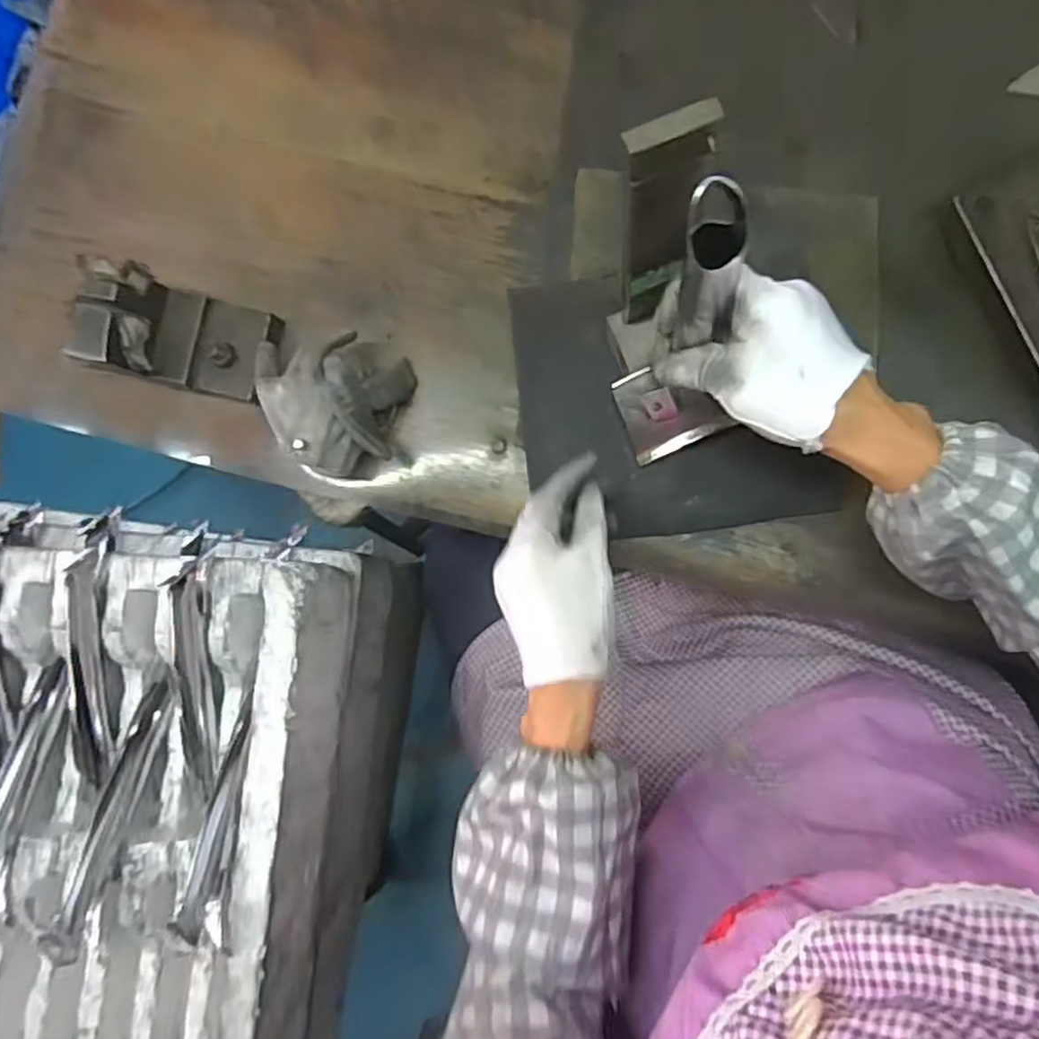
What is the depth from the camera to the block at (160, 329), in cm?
45.7
